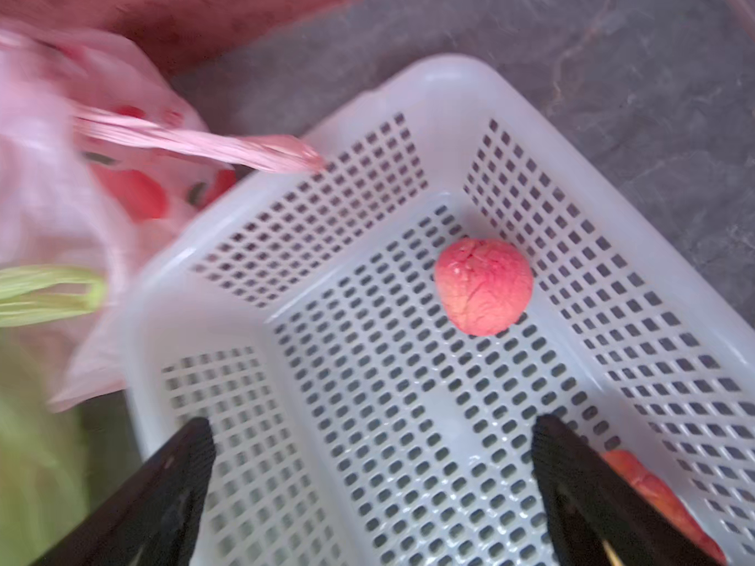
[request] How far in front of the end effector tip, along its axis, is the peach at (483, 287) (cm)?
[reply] About 12.0 centimeters
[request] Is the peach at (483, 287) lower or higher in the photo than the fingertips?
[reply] Higher
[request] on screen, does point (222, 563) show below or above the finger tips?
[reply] Below
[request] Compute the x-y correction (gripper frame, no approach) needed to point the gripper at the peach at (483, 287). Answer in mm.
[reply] Right by 68 millimeters and down by 39 millimeters
